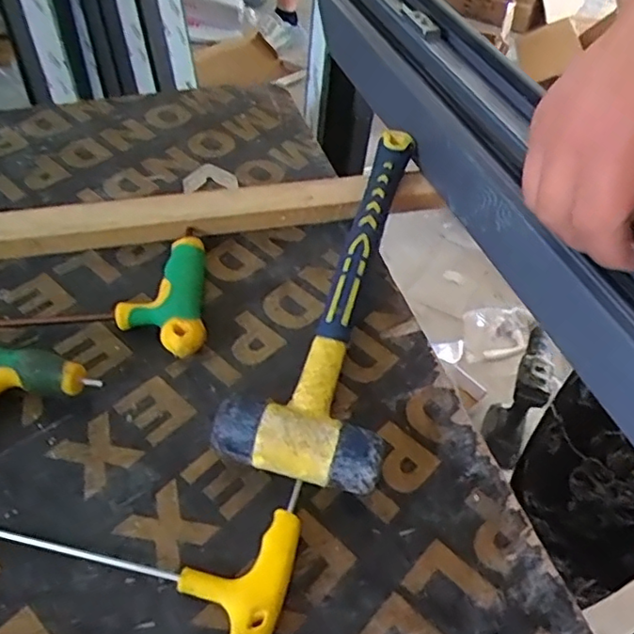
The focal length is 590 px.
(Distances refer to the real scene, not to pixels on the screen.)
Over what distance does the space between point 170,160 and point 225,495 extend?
26.5 centimetres

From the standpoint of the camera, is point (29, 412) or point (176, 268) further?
point (176, 268)

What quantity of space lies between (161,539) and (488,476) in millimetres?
156

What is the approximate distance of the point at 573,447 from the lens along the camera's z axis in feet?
1.96

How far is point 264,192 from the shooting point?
0.39 meters

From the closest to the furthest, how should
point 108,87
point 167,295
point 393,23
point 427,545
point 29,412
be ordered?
point 427,545
point 29,412
point 167,295
point 393,23
point 108,87

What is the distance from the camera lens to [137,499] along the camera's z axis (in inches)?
10.60

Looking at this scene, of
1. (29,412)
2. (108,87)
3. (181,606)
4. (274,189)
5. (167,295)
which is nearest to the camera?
(181,606)

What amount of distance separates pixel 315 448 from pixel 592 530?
522 mm

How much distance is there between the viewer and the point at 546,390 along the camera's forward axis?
3.410ft

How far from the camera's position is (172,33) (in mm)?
1027

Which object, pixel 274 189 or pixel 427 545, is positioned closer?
pixel 427 545

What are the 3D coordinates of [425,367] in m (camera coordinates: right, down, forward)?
(0.060, 0.028, 0.327)

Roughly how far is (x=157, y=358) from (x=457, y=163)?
221 mm

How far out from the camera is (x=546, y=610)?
0.25 metres

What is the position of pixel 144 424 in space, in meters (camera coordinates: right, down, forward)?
(-0.086, 0.054, 0.294)

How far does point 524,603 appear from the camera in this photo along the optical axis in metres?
0.25

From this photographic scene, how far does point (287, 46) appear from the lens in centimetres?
228.4

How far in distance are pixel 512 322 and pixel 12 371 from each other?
4.314ft

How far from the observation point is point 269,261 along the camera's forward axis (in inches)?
14.82

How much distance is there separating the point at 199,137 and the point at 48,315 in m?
0.20

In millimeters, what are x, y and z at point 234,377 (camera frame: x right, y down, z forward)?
(-44, 32, 313)
